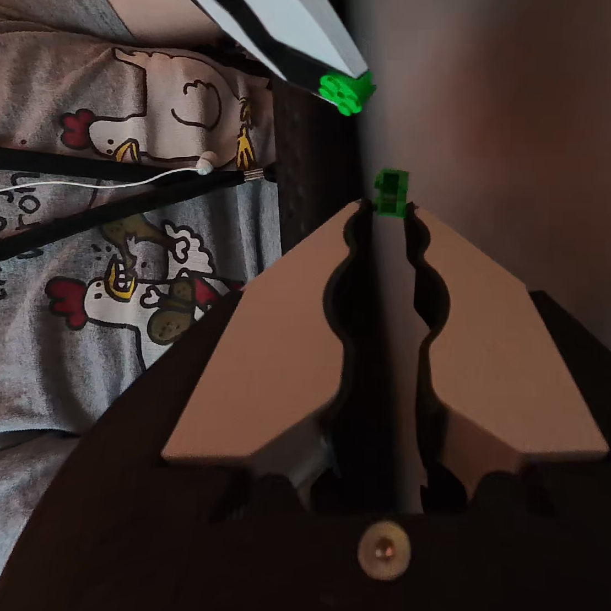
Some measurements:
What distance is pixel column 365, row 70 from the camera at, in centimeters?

Approx. 12.6 cm.

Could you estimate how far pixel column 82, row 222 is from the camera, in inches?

Approx. 12.6 in.

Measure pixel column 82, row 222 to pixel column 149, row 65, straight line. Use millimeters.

Approx. 143 mm.

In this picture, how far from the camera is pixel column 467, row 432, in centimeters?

Approx. 6.8 cm.

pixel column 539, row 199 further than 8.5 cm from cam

Yes.

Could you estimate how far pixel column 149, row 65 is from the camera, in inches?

Approx. 14.2 in.

